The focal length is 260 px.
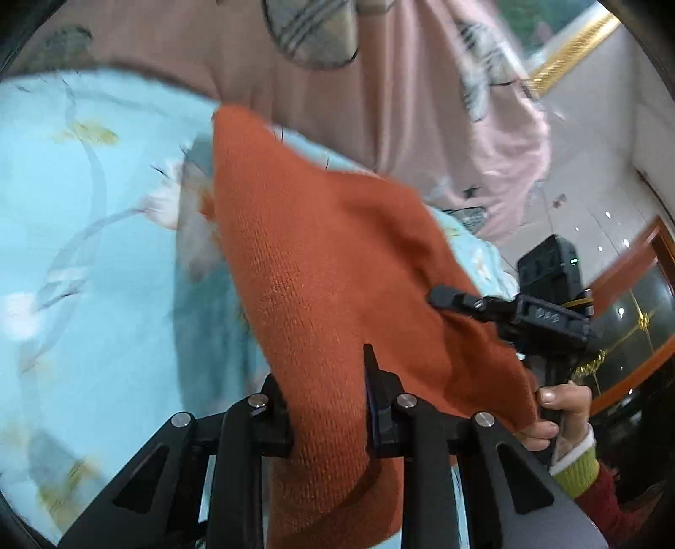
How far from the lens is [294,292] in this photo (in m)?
0.092

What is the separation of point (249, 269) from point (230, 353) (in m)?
0.069

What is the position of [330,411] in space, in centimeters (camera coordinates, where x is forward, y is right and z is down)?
(7.3, -0.1, 3.9)

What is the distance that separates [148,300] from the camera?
0.120 meters

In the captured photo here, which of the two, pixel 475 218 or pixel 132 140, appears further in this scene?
pixel 475 218

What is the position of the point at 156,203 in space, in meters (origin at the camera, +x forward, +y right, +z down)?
(0.141, -0.118, -0.054)

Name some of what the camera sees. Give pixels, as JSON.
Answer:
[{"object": "rust-orange knitted garment", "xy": [329, 236]}, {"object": "pale blue floral bed sheet", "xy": [85, 202]}]

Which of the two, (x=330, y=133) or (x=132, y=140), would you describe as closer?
(x=132, y=140)

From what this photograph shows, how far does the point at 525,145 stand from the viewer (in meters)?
0.377

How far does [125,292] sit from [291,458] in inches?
4.76

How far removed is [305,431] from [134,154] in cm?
21.2

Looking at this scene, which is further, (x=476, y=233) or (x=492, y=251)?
(x=492, y=251)

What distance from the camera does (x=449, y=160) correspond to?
14.05 inches

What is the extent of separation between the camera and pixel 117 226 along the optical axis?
0.384 ft

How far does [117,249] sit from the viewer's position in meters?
0.114

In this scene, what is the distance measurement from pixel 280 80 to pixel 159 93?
0.125 meters

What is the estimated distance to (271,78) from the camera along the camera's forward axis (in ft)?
0.658

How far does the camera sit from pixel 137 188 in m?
0.134
